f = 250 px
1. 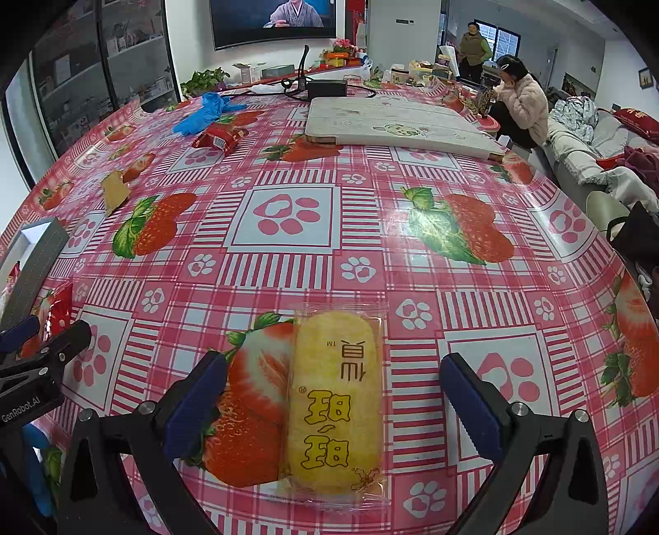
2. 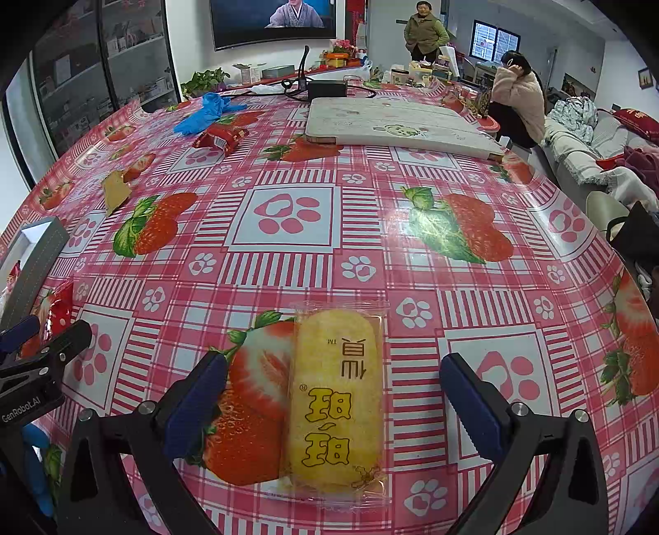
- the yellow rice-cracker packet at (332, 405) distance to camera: 4 in
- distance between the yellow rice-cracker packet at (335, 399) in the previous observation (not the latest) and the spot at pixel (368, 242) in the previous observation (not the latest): 4 in
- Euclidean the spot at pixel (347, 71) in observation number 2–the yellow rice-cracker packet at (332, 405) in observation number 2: 142 in
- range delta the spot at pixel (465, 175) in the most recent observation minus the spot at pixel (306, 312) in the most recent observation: 3 in
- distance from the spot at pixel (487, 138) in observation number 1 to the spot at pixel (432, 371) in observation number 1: 13 in
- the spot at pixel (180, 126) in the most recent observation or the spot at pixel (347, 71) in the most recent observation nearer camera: the spot at pixel (180, 126) in the most recent observation
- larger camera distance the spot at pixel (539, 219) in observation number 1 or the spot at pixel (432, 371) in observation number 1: the spot at pixel (539, 219) in observation number 1
